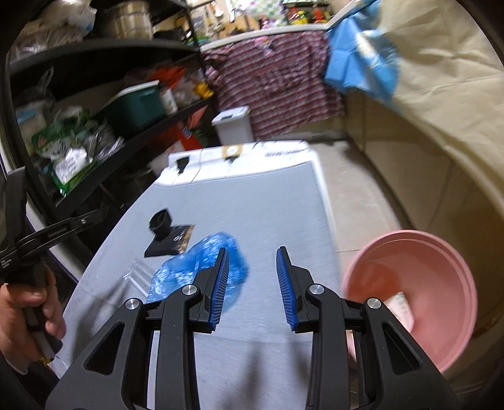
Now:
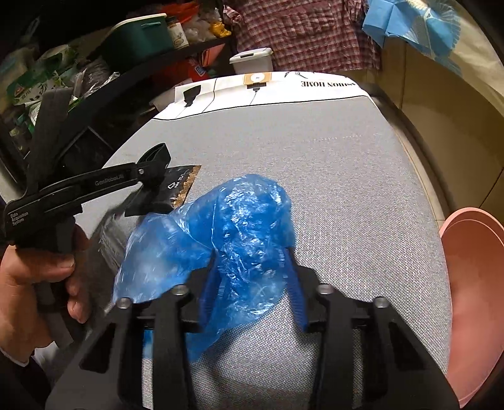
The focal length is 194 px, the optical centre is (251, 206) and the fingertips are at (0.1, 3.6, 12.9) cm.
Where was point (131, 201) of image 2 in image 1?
[149, 247]
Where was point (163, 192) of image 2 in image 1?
[170, 242]
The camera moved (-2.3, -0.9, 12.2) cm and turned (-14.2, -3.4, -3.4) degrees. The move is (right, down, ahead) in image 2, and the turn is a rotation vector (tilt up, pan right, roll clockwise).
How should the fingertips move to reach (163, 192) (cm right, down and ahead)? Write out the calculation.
In image 1: (170, 242)
Lens distortion: too large to triangulate
Depth ≈ 19.5 cm
Right of the camera ≈ -9.7 cm
Down from the camera ≈ -1.6 cm
From the fingertips = (right, down, depth) − fingertips = (-9.7, -1.6, 19.5) − (0.1, 3.6, 12.9) = (-9.8, -5.2, 6.6) cm
Between the fingers? no
